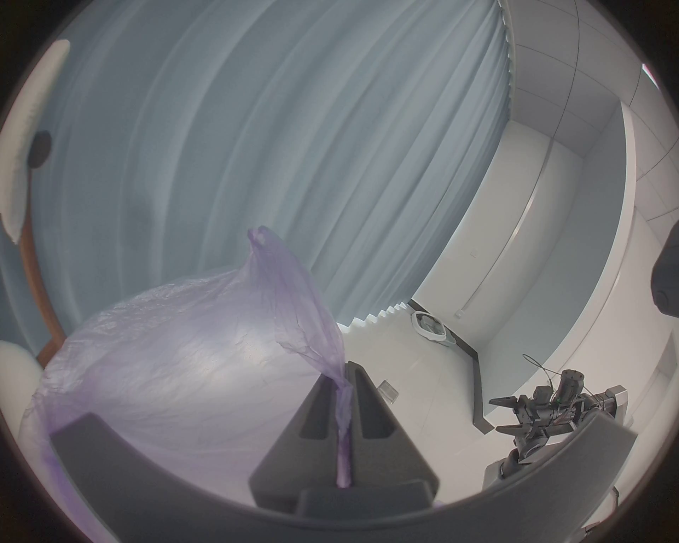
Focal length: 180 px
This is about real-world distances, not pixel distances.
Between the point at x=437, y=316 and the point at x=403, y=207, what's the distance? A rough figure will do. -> Estimated: 5 ft.
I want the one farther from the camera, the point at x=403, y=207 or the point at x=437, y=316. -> the point at x=437, y=316
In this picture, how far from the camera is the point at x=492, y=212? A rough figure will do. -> 5 ft from the camera.
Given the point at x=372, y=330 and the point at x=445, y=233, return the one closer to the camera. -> The point at x=372, y=330, I think.
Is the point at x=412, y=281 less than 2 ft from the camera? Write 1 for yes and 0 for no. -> 0
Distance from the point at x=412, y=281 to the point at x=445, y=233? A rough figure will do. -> They're about 2 ft apart.
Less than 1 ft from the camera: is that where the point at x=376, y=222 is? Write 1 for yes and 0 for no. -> 0
